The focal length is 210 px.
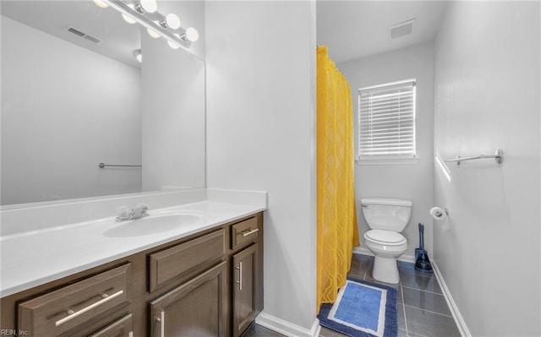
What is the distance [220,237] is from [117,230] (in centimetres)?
49

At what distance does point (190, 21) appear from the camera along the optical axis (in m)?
1.65

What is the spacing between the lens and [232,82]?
5.30 ft

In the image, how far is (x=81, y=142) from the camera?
1.12 meters

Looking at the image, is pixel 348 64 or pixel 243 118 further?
pixel 348 64

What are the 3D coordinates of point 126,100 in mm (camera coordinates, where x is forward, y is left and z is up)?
(1302, 877, 417)

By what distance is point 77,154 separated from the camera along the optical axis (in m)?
1.11

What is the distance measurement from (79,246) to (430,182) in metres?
2.92

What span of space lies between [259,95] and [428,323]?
198cm

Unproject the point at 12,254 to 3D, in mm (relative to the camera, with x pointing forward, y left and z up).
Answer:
(710, 857, -286)

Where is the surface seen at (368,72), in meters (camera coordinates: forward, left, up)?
(2.65, -1.21, 1.19)

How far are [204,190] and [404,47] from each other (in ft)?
8.89

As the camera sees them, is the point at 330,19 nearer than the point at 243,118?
No

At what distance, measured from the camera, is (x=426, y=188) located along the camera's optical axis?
2.37 meters

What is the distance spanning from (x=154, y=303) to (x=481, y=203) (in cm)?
166

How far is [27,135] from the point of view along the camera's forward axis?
3.12 ft

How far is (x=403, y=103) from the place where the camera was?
2502 mm

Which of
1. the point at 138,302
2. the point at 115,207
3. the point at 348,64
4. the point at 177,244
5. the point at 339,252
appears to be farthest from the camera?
the point at 348,64

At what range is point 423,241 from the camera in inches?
91.4

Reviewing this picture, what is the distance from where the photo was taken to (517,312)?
0.84m

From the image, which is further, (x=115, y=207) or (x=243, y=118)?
(x=243, y=118)

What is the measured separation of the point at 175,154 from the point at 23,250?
0.97m

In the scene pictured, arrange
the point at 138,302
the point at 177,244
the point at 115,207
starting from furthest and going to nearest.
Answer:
the point at 115,207 > the point at 177,244 > the point at 138,302
